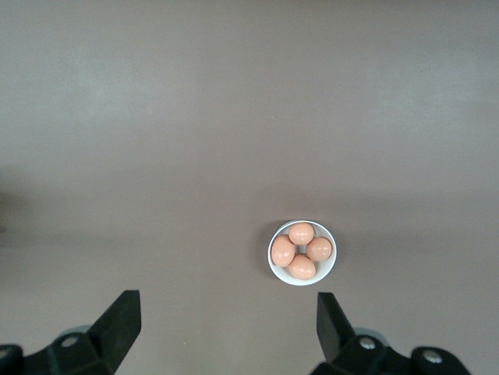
Question: Width of the top egg at column 300, row 230 greater than 1.9 cm? Yes or no?
Answer: yes

Question: Work out how far the bowl at column 323, row 267 is from the top egg at column 300, row 230. (Unit: centimetres) No need to be exact. Leave out the unit.
Answer: 9

Question: Compute the depth of the top egg at column 300, row 230 in camera coordinates. (Unit: centimetres) No need to be exact. Leave out the unit.
Answer: 50

Question: How far into the scene is the bowl, counting from the camera? (Unit: centimetres) No need to be exact. Leave out the unit.
Answer: 54

